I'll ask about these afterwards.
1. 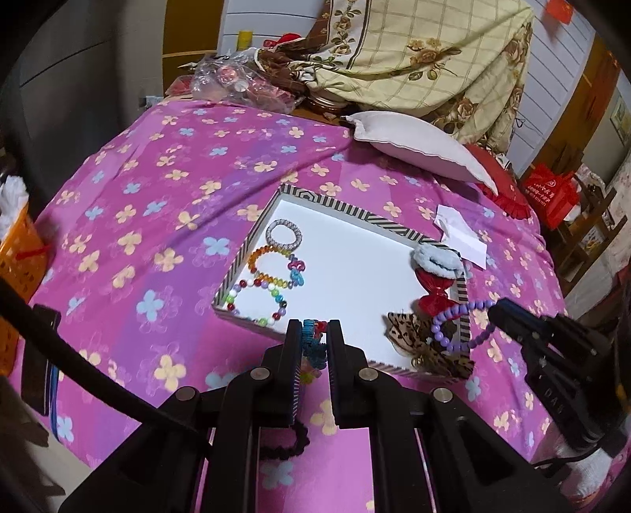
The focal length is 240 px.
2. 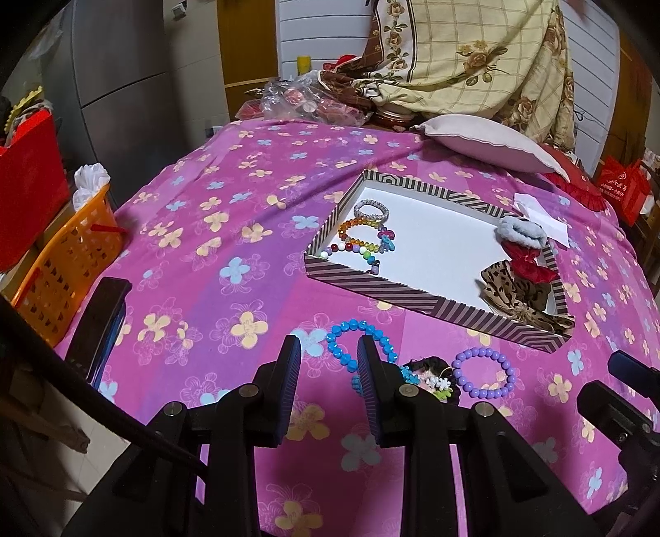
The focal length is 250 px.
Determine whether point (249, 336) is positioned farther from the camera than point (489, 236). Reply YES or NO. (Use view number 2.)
NO
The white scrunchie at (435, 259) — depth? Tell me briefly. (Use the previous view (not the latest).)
Close to 34.3 cm.
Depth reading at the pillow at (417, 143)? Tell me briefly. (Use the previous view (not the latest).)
Roughly 47.1 cm.
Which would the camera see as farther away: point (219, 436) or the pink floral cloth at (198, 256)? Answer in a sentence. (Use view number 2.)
That's the pink floral cloth at (198, 256).
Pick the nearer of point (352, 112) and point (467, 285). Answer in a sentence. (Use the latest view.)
Point (467, 285) is nearer.
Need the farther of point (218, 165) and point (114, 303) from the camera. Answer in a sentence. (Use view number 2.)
Point (218, 165) is further.
